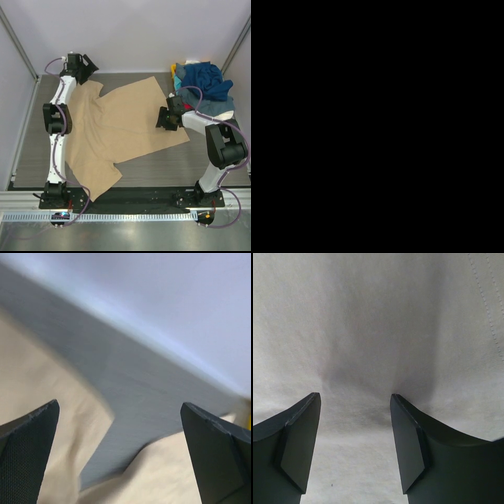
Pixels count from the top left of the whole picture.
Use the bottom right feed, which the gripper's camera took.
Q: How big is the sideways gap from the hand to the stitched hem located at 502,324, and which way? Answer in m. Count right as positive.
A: +0.082
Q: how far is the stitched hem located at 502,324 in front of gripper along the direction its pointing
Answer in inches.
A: 0.5
